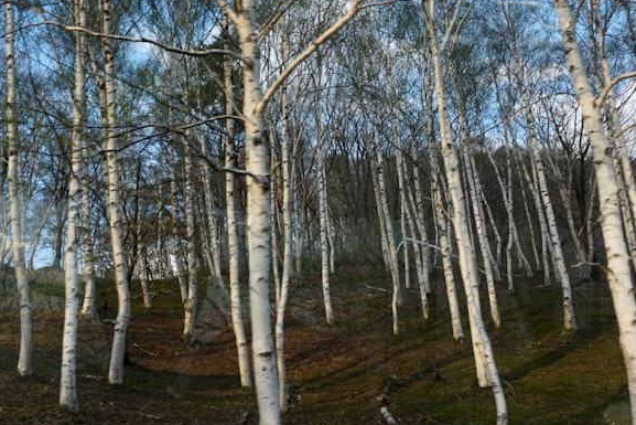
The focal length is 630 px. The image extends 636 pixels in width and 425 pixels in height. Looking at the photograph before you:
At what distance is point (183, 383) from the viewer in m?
12.8

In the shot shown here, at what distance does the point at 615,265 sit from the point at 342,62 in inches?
399

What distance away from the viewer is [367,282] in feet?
71.7

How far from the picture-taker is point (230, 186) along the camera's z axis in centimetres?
1074

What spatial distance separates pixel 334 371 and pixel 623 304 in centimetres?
797

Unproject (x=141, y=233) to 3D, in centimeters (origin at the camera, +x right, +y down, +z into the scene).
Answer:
(-409, 47, 1442)

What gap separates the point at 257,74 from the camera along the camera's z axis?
598 centimetres

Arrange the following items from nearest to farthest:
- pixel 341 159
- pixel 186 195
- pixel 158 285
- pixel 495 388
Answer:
pixel 495 388 < pixel 186 195 < pixel 158 285 < pixel 341 159

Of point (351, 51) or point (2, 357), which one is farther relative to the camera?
point (351, 51)

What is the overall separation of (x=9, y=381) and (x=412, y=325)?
996 centimetres

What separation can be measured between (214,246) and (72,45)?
20.3 ft

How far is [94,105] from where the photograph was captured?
916 centimetres

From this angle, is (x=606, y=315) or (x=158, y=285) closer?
(x=606, y=315)

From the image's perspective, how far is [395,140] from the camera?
18336mm

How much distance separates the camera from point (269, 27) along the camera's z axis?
239 inches

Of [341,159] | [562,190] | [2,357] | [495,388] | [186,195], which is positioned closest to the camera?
[495,388]

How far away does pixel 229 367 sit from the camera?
14360mm

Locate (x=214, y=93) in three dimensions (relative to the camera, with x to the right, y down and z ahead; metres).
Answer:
(-2.18, -2.50, 12.90)

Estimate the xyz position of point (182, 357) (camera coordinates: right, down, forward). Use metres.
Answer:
(-3.22, 3.39, 15.00)

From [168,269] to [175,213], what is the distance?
11123 millimetres

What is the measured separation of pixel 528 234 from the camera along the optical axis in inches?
1439

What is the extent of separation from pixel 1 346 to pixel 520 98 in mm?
14781

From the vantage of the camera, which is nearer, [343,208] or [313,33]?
[313,33]
